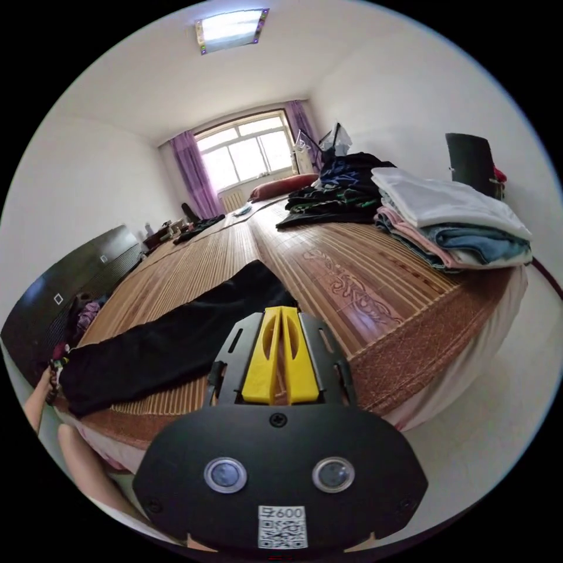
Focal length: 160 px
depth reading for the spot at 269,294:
15.6in.
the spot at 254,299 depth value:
16.1in.
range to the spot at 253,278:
18.2in.
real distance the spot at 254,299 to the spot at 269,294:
1.7in.
